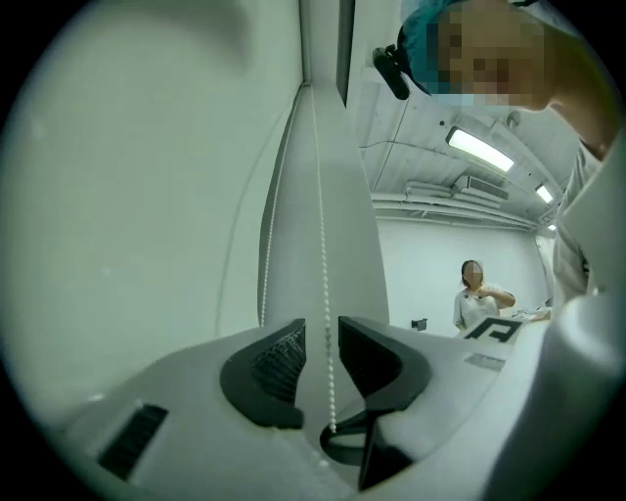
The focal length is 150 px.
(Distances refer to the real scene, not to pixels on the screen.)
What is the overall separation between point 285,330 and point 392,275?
6.200 feet

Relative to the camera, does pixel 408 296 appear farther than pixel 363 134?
Yes

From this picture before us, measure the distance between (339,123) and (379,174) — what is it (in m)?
1.573

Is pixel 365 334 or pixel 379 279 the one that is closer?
pixel 365 334

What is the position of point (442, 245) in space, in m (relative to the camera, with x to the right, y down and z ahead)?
(1.898, -0.061, 1.809)

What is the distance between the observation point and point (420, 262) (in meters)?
1.733

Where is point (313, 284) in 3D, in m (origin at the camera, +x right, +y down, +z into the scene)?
(-0.004, 0.053, 0.220)

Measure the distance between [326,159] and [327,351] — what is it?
1.253 ft

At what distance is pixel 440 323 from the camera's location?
4.622ft

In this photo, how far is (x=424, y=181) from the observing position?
1.668 m

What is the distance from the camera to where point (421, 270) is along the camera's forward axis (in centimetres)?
169.3

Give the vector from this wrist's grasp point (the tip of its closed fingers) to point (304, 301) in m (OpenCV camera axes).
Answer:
(-0.024, 0.025, 0.101)

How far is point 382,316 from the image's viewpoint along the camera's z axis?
0.197 meters

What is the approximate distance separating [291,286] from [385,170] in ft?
6.430

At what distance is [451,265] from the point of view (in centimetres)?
168.8

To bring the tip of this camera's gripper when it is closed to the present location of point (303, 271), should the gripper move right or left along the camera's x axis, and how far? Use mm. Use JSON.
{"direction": "left", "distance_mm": 27}

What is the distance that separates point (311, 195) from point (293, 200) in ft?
0.119

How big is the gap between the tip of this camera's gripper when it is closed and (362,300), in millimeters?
118

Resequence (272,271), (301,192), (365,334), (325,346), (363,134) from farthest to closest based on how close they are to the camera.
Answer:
(363,134) > (301,192) > (272,271) > (325,346) > (365,334)

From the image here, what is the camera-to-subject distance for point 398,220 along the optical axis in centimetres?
196.4

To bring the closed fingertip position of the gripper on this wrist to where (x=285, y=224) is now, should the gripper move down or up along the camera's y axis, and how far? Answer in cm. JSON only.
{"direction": "up", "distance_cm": 9.8}

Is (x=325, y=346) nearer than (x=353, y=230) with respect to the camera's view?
Yes

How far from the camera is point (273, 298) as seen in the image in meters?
0.214

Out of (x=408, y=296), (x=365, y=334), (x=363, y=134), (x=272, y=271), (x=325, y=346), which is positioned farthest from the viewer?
(x=408, y=296)

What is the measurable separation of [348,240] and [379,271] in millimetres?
71

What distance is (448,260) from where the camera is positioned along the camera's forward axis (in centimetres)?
171.7

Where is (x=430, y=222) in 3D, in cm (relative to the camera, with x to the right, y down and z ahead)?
(180.0, -41.7, 194.9)
